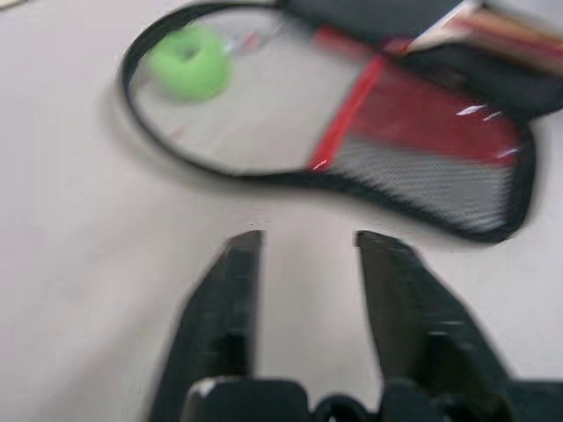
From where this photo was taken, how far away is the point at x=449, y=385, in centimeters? About 7.2 cm.
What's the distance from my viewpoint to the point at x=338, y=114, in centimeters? About 22.3 cm.
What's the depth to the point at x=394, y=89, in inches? About 9.5 in.
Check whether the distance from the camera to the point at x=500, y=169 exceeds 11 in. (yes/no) No.
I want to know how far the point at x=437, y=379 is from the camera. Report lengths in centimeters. About 7.4 cm.
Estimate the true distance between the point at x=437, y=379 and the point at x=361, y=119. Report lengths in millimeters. About 184 mm.
